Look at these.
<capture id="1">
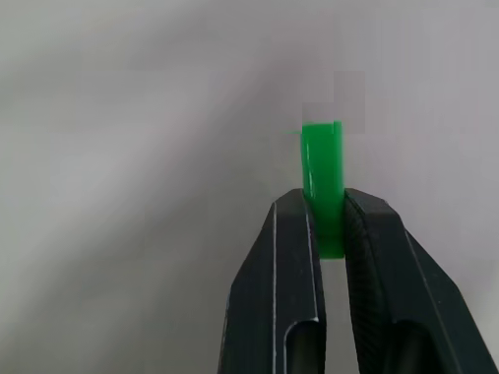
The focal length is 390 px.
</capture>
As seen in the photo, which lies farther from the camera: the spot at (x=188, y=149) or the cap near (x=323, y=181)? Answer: The spot at (x=188, y=149) is further away.
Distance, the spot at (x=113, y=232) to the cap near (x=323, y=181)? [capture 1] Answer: My estimate is 2.4 inches.
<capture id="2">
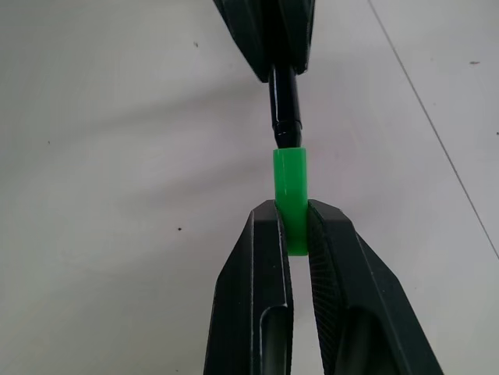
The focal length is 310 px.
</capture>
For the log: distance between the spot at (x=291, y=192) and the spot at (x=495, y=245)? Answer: 10.8 inches or so.
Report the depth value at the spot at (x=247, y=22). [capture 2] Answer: 3.8 inches.
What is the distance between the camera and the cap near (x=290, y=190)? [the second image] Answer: I'd say 3.7 inches.
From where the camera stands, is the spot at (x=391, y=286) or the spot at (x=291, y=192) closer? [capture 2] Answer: The spot at (x=391, y=286) is in front.
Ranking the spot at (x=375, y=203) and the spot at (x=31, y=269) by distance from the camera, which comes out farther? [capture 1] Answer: The spot at (x=31, y=269) is further.
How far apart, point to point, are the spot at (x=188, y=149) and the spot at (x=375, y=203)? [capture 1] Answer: 2.4 inches
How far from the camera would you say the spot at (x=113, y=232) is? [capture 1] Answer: Looks like 4.3 inches.
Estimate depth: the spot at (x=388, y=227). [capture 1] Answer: Estimated at 2.8 inches.
